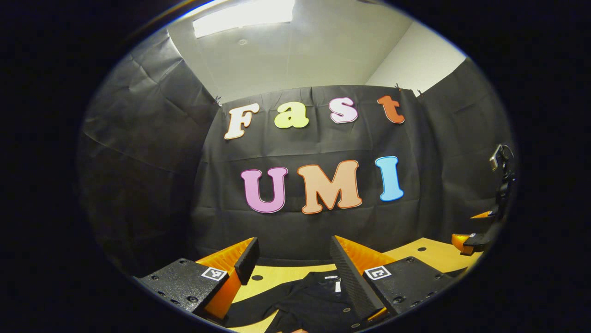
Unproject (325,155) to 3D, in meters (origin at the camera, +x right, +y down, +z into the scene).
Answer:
(0.170, -0.085, 0.803)

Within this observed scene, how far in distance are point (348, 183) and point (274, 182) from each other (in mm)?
407

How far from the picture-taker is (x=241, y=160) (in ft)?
2.997

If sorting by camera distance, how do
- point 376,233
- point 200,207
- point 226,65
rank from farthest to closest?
point 226,65 > point 200,207 > point 376,233

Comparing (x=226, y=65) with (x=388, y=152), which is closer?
(x=388, y=152)

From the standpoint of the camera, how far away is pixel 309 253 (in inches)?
27.54

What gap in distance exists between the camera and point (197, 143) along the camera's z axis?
2.804 ft

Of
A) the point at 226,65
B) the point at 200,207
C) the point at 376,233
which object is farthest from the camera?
the point at 226,65

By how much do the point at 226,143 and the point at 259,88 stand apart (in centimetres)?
198.2

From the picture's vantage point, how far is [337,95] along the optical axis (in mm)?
906

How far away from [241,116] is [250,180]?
0.595 meters

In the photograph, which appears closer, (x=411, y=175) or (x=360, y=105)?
(x=411, y=175)

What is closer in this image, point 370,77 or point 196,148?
point 196,148

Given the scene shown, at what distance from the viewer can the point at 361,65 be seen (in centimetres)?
153.9

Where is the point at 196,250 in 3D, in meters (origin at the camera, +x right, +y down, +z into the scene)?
(-0.684, 0.642, 0.680)

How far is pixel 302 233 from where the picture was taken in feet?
2.414

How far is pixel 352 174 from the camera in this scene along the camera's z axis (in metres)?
0.747

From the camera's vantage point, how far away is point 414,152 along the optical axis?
687 mm

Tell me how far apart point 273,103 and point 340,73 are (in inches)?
67.62

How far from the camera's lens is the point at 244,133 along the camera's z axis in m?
0.976

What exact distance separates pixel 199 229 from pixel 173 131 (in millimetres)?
731

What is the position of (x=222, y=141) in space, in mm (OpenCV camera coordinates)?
(-555, -234, 995)

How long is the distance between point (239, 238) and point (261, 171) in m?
0.506
